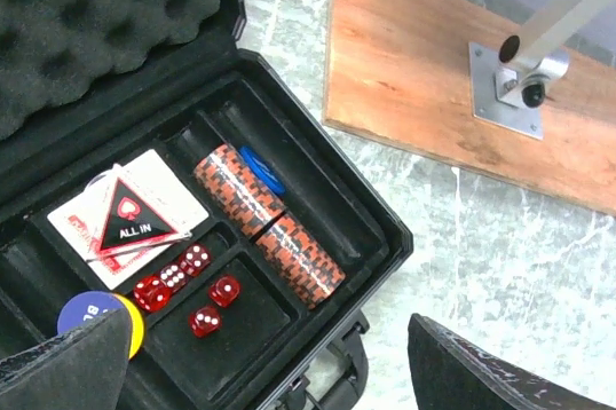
the blue disc seen at (x=250, y=156) distance (gripper tips) (cm): 26.7
